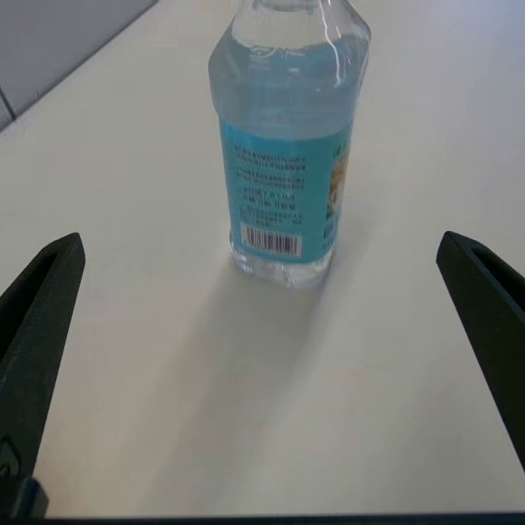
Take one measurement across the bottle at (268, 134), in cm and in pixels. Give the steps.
Actual size ~ 5.4 cm
Endpoints: (219, 126), (349, 149)
Apparent size = sqrt((349 - 219)**2 + (149 - 126)**2) = 132 px
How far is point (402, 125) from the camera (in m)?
0.338
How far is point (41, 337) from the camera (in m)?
0.091
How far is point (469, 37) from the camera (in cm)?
39.9
